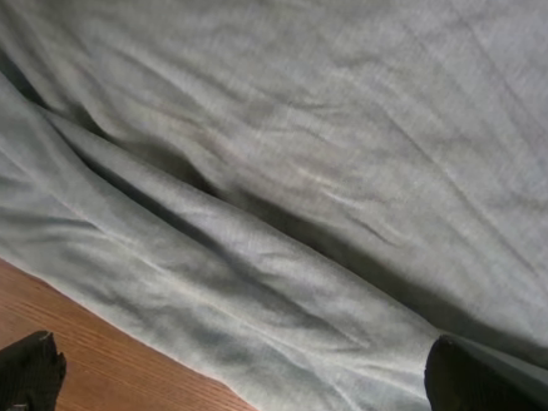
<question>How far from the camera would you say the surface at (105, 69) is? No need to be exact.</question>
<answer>The surface at (105, 69) sits about 19 cm away.</answer>
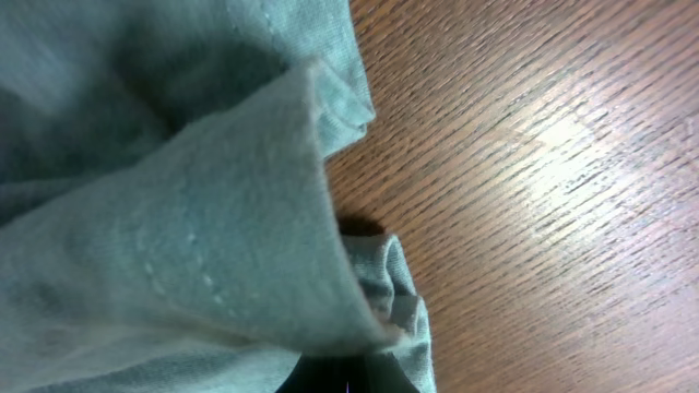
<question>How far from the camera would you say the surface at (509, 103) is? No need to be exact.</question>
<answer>The surface at (509, 103) sits about 8 cm away.</answer>
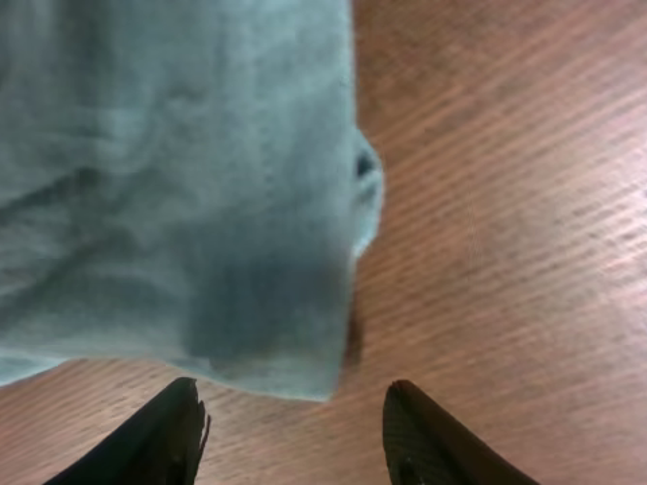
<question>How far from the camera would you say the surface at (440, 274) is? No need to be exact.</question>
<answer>The surface at (440, 274) sits about 10 cm away.</answer>
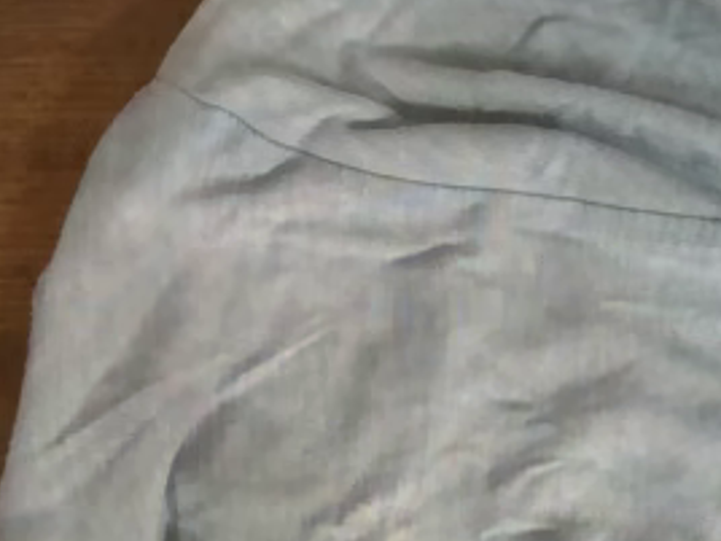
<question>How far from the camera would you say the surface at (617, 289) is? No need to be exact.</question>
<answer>The surface at (617, 289) sits about 21 cm away.</answer>
